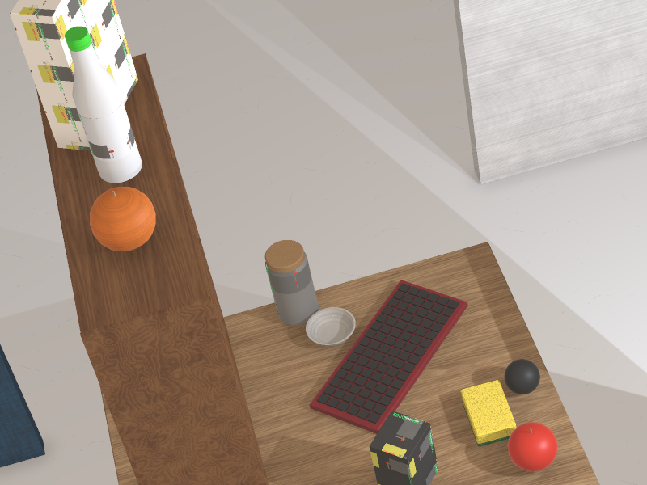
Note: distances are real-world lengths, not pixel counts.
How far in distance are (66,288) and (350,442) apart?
1.44 meters

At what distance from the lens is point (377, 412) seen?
103.80 inches

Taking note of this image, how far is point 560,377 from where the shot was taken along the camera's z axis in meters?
3.48

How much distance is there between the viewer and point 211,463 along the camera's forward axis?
2246 millimetres

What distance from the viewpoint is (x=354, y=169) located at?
13.225ft

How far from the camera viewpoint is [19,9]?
2.12 m

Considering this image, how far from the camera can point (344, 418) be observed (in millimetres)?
2647

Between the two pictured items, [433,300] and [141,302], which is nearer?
[141,302]

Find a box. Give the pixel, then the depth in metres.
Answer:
(403, 452), 2.447 metres

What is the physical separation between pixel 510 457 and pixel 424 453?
136mm

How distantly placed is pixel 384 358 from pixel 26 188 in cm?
171.8

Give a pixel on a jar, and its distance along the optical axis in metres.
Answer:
[291,282], 2.737 metres

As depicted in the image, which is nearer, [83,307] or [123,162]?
[83,307]

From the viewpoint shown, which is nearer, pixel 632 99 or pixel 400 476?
pixel 400 476

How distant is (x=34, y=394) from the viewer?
3675 millimetres

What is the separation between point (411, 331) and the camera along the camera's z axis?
2747mm

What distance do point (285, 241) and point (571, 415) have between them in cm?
93.5

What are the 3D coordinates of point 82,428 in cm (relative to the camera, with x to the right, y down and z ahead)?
(-52.1, 40.4, 358.2)

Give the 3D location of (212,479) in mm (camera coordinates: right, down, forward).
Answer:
(-153, 326, 2269)
